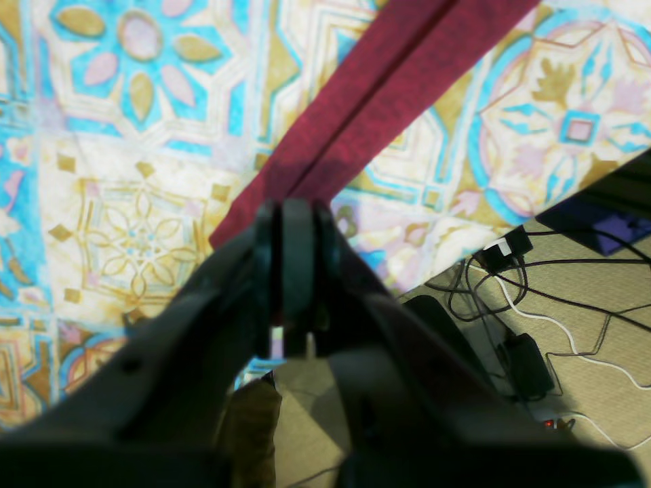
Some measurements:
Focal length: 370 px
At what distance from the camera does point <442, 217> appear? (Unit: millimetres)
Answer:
166 mm
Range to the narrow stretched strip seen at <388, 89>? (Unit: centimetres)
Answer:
14.3 cm
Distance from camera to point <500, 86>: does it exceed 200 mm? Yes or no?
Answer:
no
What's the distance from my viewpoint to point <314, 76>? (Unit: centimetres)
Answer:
14.6 cm
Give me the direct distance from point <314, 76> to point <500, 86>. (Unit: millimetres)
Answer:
73 mm
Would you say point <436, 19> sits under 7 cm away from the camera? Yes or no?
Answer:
no
